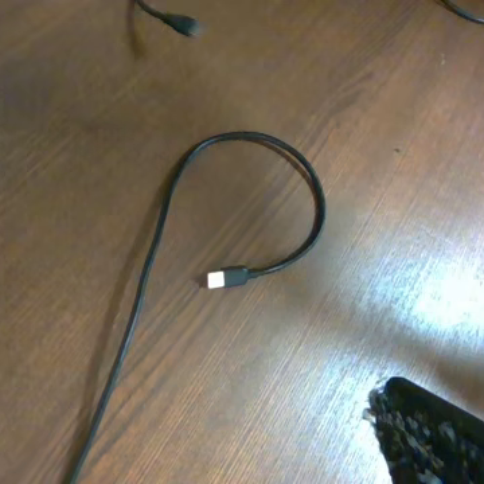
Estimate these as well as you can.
Prompt: What's the remaining forward stroke to the small plug at [233, 276]? Tell me briefly.
Response: Approx. 226 mm.

Prompt: How far sideways must you move the gripper to be aligned with the small plug at [233, 276]? Tell me briefly.
Response: That's 43 mm right.

